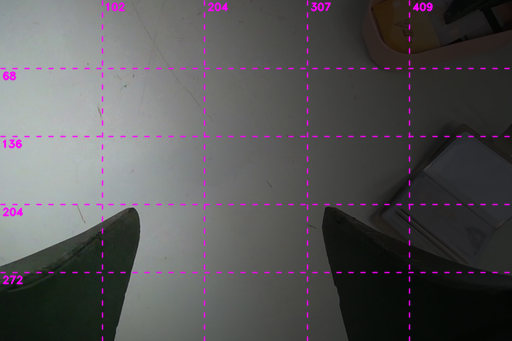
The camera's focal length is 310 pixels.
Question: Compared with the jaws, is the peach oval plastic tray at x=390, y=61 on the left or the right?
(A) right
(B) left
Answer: (A)

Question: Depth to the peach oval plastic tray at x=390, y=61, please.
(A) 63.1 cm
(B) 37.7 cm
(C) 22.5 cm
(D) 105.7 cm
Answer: (B)

